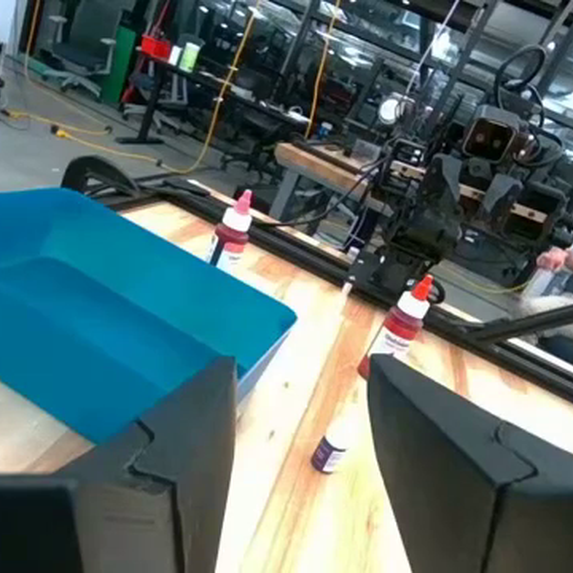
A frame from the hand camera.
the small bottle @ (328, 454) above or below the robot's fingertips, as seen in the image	below
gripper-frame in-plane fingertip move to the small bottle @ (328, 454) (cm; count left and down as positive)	(-3.8, 17.9)
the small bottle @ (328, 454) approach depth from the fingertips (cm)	21.0
